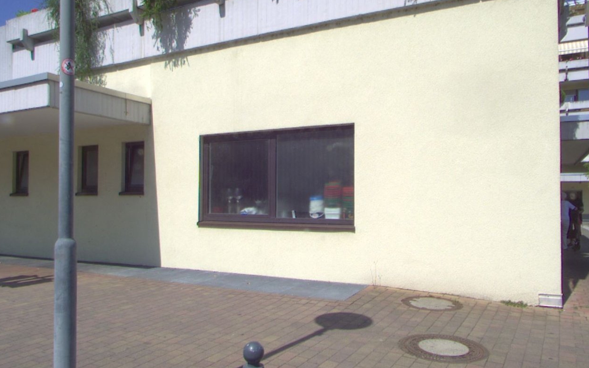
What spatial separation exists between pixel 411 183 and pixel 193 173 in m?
3.92

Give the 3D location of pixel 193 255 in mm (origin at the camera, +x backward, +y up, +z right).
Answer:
(-8254, -1230, -1812)

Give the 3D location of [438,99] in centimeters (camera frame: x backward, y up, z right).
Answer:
(-637, 112, 198)

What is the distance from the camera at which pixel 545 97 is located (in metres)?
5.76

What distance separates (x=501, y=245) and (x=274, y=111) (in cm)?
391

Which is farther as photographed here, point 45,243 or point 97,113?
point 45,243

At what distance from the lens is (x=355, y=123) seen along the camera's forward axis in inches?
271

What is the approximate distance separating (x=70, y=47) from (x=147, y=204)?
654 cm

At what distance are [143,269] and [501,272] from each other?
5923mm

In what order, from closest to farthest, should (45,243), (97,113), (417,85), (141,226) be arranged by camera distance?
(417,85) < (97,113) < (141,226) < (45,243)

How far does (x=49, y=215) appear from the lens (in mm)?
10150

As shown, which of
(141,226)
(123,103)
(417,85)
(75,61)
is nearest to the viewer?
(75,61)

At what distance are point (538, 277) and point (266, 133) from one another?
444 centimetres

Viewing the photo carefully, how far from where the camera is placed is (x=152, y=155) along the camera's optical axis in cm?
880

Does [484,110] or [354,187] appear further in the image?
[354,187]

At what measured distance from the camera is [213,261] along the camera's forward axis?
8.04 meters

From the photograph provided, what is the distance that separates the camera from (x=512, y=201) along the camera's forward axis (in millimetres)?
5899

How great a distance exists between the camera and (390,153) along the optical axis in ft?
21.8

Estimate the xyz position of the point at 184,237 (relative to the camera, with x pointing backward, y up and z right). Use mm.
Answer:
(-8365, -942, -1992)

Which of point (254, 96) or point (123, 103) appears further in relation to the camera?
point (123, 103)

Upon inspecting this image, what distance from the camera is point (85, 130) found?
9.71 metres

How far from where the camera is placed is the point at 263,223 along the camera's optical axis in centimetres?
765

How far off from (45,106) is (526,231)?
7.05 m
